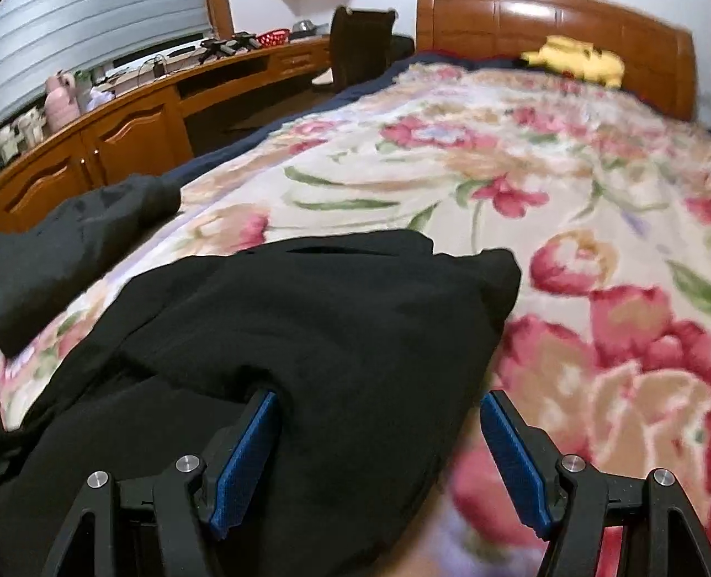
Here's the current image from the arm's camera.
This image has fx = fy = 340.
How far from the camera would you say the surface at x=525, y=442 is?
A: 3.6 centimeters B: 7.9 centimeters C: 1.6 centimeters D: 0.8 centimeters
B
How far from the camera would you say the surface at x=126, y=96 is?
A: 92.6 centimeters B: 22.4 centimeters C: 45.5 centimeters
A
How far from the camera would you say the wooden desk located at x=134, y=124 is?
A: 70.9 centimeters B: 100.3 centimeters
B
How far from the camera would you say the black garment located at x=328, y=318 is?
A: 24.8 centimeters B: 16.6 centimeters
B
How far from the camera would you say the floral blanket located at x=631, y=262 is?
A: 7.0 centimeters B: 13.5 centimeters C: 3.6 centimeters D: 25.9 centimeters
D
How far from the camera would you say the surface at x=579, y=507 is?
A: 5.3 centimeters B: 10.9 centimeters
A
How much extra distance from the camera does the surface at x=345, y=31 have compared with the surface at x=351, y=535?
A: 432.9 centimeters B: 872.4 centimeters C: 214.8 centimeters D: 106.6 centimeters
D
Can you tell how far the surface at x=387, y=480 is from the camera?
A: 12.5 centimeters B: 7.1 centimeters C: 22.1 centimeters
A
